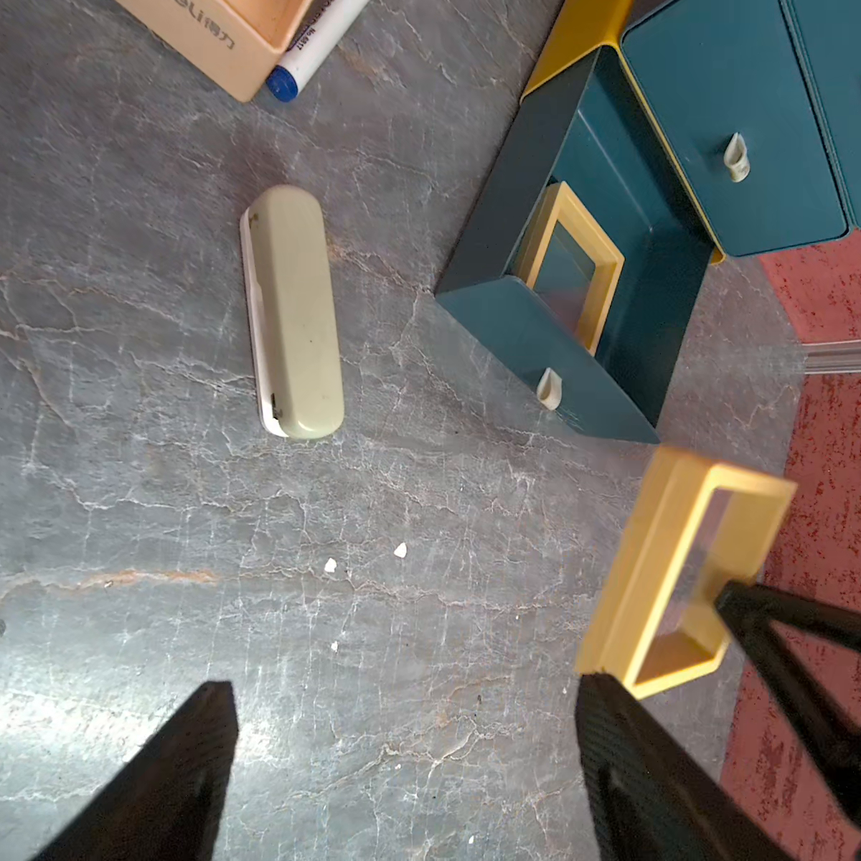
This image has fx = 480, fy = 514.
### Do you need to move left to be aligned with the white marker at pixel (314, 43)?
yes

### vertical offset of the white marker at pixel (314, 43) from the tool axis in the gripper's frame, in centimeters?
up by 13.9

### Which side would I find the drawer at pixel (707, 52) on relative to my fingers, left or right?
right

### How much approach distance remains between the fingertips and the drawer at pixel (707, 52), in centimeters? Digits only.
25.9

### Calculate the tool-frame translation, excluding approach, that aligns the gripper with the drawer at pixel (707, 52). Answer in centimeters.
right by 16.4, then up by 14.0

